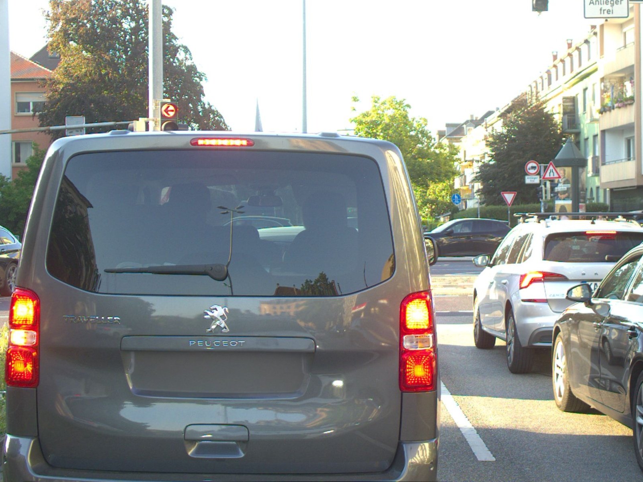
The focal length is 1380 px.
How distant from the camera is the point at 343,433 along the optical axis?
5.53m

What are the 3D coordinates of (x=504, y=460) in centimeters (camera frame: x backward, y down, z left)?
(-898, 143, -119)

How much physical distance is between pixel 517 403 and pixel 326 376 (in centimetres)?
644

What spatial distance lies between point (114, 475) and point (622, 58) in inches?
2693

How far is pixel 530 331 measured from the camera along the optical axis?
13.2 metres

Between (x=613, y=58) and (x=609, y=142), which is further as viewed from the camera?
(x=609, y=142)

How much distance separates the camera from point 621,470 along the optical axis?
28.0ft

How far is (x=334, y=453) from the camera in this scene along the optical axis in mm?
5499

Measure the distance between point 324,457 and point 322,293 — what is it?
0.65m

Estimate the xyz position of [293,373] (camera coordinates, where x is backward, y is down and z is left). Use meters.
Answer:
(-5.49, 0.53, 0.11)

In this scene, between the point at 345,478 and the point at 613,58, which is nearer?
the point at 345,478

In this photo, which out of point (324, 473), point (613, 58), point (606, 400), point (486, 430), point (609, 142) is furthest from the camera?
point (609, 142)

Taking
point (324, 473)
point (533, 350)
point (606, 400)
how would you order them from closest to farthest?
point (324, 473)
point (606, 400)
point (533, 350)

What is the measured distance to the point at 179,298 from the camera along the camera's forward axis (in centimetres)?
552

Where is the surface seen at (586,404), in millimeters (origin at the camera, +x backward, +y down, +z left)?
(-10744, 1266, -2073)

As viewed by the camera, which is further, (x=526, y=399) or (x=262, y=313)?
(x=526, y=399)

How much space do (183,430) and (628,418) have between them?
4.14 meters

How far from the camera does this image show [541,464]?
8.70 m

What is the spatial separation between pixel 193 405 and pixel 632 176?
66.2 meters

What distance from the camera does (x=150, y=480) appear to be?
5493mm

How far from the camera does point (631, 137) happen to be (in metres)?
73.3

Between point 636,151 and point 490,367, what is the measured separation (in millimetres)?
60687

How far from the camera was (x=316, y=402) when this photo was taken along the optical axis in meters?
5.49
